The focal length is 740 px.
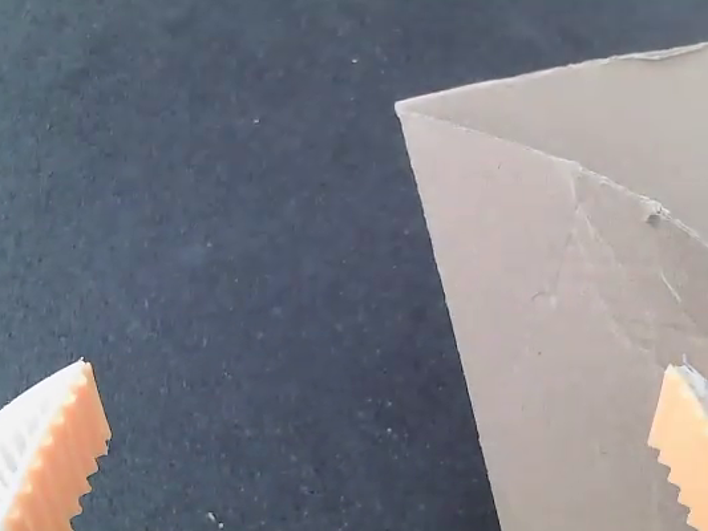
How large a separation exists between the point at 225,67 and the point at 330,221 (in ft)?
0.326

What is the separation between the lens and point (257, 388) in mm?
280

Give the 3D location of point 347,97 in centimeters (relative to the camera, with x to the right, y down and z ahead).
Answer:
(-0.4, -8.1, 34.5)

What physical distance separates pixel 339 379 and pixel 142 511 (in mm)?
95

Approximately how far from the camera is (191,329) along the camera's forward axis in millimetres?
286

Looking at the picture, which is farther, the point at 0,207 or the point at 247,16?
the point at 247,16

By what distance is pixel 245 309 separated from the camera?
0.293 metres

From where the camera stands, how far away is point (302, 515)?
0.854 feet

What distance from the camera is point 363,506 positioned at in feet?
0.870

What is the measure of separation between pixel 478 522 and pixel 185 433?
0.118 m

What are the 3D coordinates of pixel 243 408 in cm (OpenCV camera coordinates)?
(-4.3, 5.5, 27.5)

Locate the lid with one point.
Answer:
(591, 303)

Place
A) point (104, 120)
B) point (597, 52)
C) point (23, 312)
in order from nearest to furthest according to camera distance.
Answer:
1. point (23, 312)
2. point (104, 120)
3. point (597, 52)

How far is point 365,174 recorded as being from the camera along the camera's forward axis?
0.328 metres

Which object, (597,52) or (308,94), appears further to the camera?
(597,52)

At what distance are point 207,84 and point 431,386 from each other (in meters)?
0.177

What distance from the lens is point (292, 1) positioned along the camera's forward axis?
370mm

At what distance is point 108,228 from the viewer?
299 mm
